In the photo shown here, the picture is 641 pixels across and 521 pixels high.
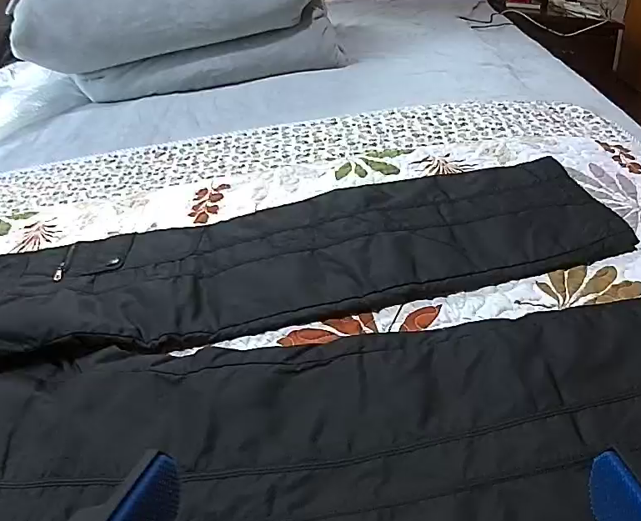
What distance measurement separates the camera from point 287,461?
0.34 m

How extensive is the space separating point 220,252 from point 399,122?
0.40 metres

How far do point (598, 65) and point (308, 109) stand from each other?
1471 millimetres

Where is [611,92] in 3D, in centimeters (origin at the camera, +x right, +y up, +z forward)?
(120.3, 74.7, 184.2)

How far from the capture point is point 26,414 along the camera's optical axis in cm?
38.4

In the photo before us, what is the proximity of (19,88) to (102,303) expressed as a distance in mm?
1021

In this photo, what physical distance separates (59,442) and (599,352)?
443 millimetres

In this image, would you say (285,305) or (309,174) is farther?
(309,174)

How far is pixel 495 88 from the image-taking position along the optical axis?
0.92 meters

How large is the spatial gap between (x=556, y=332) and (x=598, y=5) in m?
2.12

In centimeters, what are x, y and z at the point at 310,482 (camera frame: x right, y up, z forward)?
(-0.9, -14.8, 32.3)

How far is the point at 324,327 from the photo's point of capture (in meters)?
0.45

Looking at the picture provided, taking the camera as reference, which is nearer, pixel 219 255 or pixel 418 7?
pixel 219 255

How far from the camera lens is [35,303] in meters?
0.44

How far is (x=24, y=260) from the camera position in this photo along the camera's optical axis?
0.61 metres

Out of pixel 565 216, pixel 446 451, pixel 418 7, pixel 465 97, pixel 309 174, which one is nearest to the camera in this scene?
pixel 446 451

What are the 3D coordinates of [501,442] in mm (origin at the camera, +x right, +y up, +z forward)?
(123, -124, 320)

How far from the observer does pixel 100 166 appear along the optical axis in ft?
2.80

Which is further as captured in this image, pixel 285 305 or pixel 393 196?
pixel 393 196

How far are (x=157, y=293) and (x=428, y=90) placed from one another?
0.66 m

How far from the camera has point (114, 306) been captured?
1.605 feet

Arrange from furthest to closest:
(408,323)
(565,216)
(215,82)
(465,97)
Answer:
(215,82) → (465,97) → (565,216) → (408,323)

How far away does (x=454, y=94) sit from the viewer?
897 mm
